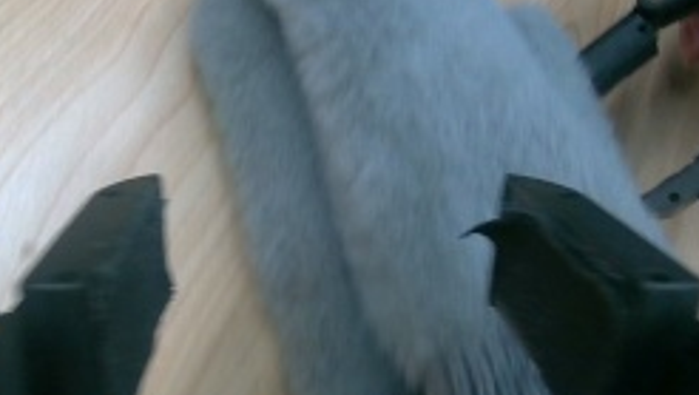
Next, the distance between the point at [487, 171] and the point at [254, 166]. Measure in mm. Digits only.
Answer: 70
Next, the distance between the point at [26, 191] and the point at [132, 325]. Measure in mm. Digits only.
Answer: 114
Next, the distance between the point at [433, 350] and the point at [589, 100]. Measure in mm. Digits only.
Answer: 104
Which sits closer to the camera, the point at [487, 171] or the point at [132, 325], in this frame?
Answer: point at [132, 325]
